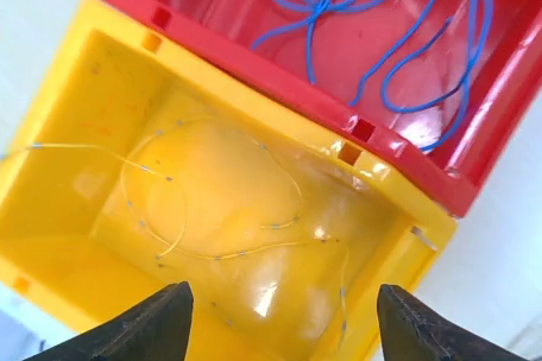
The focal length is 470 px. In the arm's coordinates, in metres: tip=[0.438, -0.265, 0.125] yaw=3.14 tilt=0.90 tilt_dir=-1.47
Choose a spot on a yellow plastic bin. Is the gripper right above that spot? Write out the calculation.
Yellow plastic bin: pixel (151, 172)
Spot straight below the gripper: (316, 272)
Error right in the image ~ -0.090 m
Error up in the image ~ 0.055 m
Image right, in the arm's axes = (cos(yaw), sin(yaw)) = (cos(3.14), sin(3.14)) = (-1.000, 0.002)
Image up, in the arm's axes = (-sin(yaw), cos(yaw)) = (-0.002, -1.000)
Move = error right * image right + error up * image up = -0.090 * (-1.000, 0.002) + 0.055 * (-0.002, -1.000) = (0.090, -0.055) m
Target = tip + move = (0.438, -0.265) + (0.090, -0.055) = (0.528, -0.320) m
Length of the move = sqrt(0.090**2 + (-0.055)**2) = 0.105 m
Lined up (within 0.02 m)? 0.105 >= 0.02, so no
